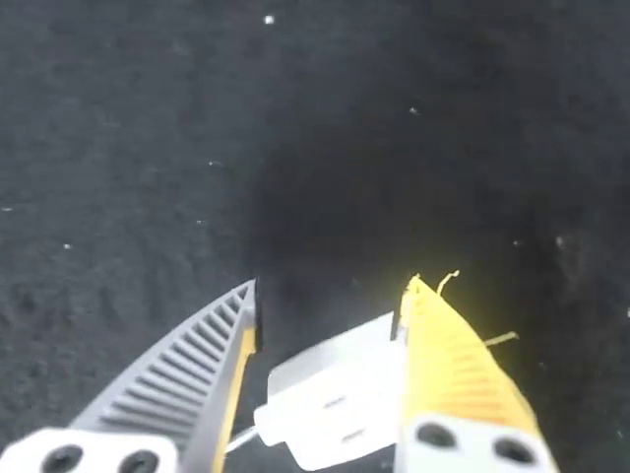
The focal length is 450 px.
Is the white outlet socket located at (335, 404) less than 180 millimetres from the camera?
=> yes
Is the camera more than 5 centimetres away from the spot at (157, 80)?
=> yes
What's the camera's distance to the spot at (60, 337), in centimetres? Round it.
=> 13 centimetres or so.
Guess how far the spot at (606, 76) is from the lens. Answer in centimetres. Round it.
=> Close to 13 centimetres.
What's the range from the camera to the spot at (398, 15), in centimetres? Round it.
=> 12 centimetres or so.
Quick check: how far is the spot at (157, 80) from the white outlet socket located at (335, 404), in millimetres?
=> Best guess: 99 millimetres.
